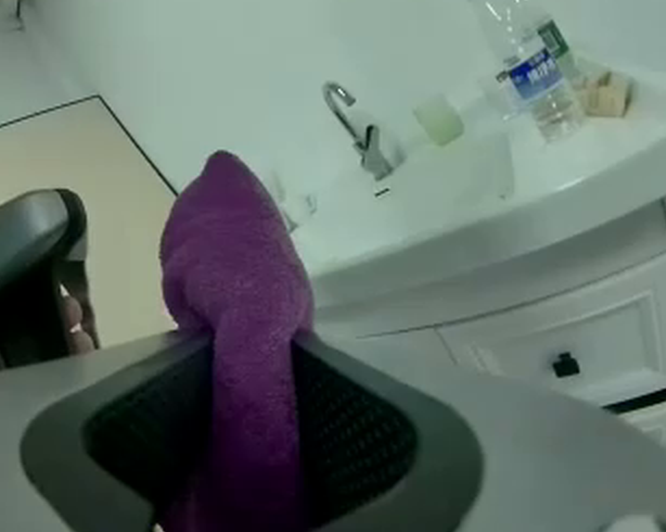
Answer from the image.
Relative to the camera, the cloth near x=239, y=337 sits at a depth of 10.3 cm.
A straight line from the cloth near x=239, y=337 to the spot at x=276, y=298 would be 1.7 cm long.
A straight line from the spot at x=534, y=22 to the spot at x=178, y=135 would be 115.6 cm long.
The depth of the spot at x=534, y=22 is 44.6 cm.
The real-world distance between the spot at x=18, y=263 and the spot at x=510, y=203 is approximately 34.8 cm.
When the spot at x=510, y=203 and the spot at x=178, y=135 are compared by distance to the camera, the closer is the spot at x=510, y=203.
